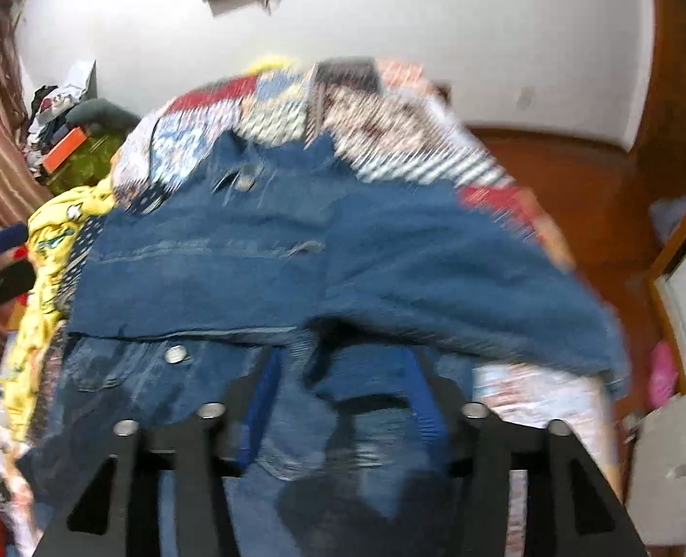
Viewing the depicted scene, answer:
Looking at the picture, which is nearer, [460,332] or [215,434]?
[215,434]

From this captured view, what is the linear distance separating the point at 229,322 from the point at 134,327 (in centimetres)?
11.6

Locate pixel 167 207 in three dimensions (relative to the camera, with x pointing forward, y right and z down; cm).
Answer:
(33.6, -23.0, -9.4)

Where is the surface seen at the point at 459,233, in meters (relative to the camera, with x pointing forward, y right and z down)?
(0.206, 0.086, -0.033)

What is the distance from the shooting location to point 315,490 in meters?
0.13

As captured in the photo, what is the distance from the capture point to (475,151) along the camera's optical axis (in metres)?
0.40

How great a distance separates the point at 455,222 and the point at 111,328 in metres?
0.35

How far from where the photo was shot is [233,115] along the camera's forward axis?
540mm

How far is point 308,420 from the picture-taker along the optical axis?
0.556 ft

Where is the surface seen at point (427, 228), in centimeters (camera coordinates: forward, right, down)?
(21.0, 6.1, -3.7)

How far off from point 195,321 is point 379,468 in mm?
189

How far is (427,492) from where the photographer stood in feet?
0.39

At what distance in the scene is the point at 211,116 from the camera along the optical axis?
541 millimetres

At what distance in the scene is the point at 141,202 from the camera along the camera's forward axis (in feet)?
1.56

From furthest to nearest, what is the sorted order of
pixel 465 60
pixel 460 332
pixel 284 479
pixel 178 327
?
pixel 465 60 > pixel 178 327 > pixel 460 332 > pixel 284 479

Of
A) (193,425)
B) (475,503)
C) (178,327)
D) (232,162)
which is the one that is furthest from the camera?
(232,162)

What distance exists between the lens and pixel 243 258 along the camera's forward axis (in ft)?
0.89

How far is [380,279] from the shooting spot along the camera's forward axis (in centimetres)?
19.1

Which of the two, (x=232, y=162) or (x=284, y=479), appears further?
(x=232, y=162)

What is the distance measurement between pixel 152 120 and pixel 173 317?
2.029ft

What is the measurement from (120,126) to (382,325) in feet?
6.20

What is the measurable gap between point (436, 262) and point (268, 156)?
0.27m

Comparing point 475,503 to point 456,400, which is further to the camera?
point 456,400
